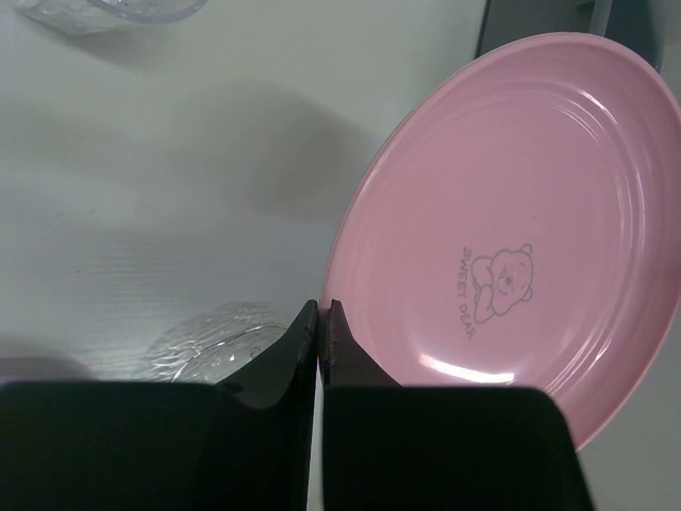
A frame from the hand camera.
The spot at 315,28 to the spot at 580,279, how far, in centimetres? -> 27 centimetres
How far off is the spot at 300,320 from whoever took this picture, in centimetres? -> 12 centimetres
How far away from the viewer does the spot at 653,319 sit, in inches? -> 9 inches
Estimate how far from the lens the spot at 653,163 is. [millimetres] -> 192 millimetres
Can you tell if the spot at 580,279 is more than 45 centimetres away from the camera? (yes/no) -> no
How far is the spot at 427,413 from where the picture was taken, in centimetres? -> 3 centimetres
